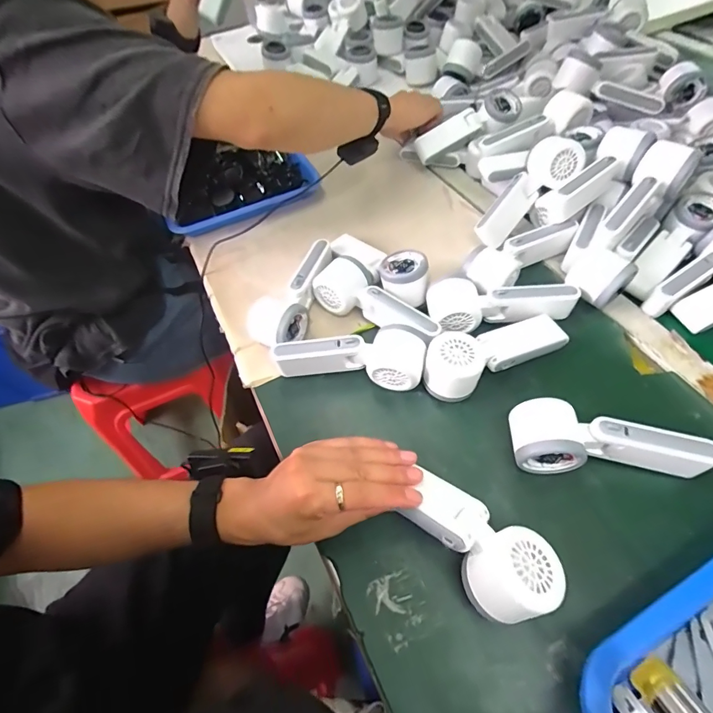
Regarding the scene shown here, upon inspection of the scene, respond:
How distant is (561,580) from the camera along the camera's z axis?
0.30 metres

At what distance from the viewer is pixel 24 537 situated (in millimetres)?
348

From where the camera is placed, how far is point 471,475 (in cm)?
39.4

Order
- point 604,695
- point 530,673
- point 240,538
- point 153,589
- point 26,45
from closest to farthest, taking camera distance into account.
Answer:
1. point 604,695
2. point 530,673
3. point 240,538
4. point 26,45
5. point 153,589

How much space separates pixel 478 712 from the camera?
0.29 metres

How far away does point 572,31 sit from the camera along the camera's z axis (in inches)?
32.91

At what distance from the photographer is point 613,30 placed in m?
0.73

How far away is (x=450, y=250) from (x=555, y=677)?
19.47 inches

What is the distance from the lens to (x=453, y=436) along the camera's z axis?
42.1cm

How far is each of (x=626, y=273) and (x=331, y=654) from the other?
0.99 metres

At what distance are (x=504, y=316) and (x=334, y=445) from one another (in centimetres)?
26.0

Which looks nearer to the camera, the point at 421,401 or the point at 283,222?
the point at 421,401

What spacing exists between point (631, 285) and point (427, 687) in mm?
467

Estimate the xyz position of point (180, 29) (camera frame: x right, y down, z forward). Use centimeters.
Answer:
(-33.7, -62.8, 78.4)

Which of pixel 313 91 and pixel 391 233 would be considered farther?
pixel 391 233

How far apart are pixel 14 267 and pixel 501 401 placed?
699 millimetres

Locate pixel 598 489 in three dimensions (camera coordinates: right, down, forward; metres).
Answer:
(0.222, 0.122, 0.375)

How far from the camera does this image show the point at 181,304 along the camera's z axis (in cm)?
76.2

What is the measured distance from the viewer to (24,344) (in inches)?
26.78

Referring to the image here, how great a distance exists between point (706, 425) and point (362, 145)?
0.54 metres

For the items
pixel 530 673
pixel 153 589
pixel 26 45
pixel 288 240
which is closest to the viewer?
pixel 530 673

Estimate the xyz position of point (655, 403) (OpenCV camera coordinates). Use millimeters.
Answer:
(308, 48, 421)
